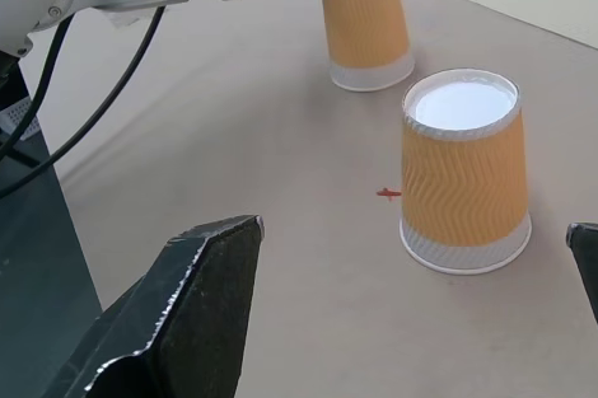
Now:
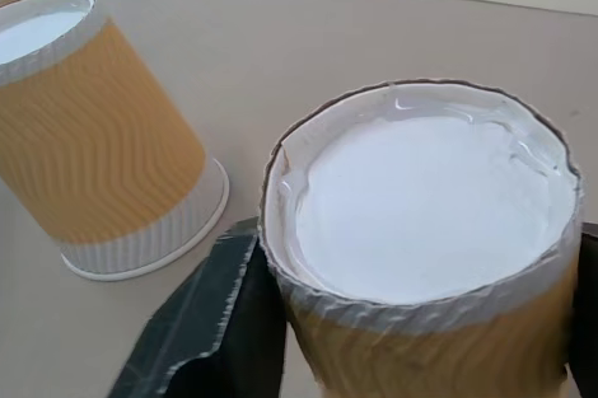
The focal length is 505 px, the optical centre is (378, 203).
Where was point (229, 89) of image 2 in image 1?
[532, 144]
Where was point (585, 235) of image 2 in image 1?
on the gripper
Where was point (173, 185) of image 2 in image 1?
[512, 228]
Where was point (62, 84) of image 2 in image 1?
[488, 151]
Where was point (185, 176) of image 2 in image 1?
[520, 222]
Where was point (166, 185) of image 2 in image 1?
[508, 227]
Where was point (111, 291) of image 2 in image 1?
[452, 295]
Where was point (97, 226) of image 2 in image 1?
[454, 245]
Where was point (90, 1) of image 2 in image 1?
[513, 92]
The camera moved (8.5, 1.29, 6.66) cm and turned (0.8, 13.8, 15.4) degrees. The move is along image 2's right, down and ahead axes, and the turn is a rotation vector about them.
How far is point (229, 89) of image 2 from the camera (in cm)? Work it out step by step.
Same point in image 1: (532, 144)
Lens distortion: small
With the camera's turn undone = (532, 144) rotated by (-0.8, -13.8, -15.4) degrees = (388, 132)
Disparity in x = 388 - 229 = 159 px
Pixels from centre = 388 - 378 = 10 px
Depth = (focal length × move right - pixels from centre × move ahead) / disparity = (505 × 8.5 - 10 × 6.66) / 159 = (4292.5 - 66.6) / 159 = 4225.9 / 159 = 26.6 cm
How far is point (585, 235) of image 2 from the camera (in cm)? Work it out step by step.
Same point in image 1: it moves with the camera, so can't triangulate
Depth by eye ≈ 8.4 cm
